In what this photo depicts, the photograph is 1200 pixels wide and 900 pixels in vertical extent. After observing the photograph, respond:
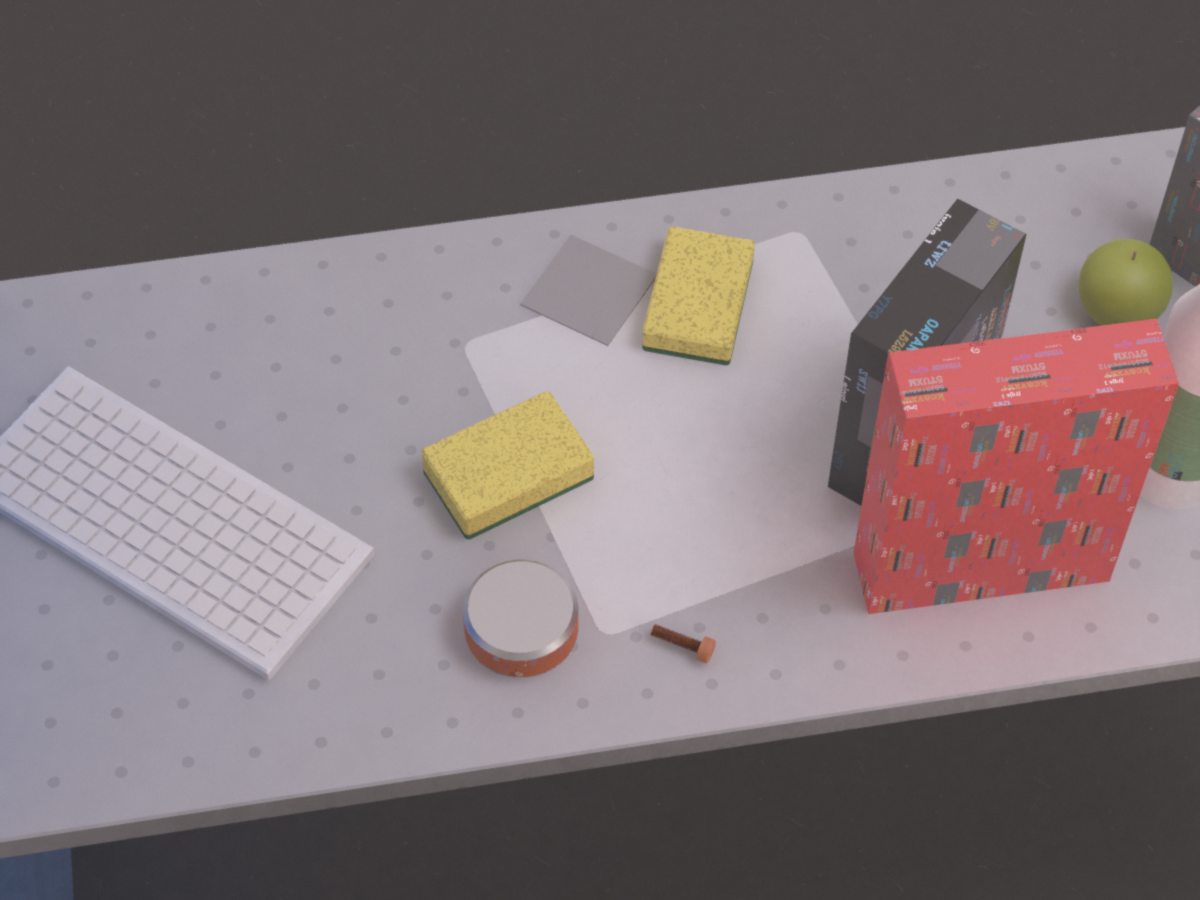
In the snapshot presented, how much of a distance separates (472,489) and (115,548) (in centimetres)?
27.2

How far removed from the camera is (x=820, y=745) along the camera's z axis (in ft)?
8.155

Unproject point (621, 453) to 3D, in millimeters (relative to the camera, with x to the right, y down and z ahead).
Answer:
(17, 3, 1947)

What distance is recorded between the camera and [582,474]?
6.287ft

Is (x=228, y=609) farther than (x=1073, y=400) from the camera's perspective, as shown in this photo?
Yes

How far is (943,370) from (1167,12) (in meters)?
1.512

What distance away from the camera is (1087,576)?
1.872 m

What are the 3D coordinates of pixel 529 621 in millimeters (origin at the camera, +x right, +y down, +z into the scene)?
(-52, 125, 1825)

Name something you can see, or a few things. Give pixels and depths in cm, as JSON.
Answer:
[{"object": "can", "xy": [520, 618], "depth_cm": 182.6}, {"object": "tile", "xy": [589, 290], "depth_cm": 203.0}]

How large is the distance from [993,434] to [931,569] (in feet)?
0.574

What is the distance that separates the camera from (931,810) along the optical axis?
8.030 feet

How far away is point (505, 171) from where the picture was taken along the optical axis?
113.65 inches

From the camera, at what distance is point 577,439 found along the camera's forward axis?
1915 millimetres

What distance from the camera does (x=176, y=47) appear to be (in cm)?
298.9

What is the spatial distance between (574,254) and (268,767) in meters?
0.513

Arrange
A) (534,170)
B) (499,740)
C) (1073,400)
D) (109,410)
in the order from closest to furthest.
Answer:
1. (1073,400)
2. (499,740)
3. (109,410)
4. (534,170)

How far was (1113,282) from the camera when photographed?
1964mm

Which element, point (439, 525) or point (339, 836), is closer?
point (439, 525)
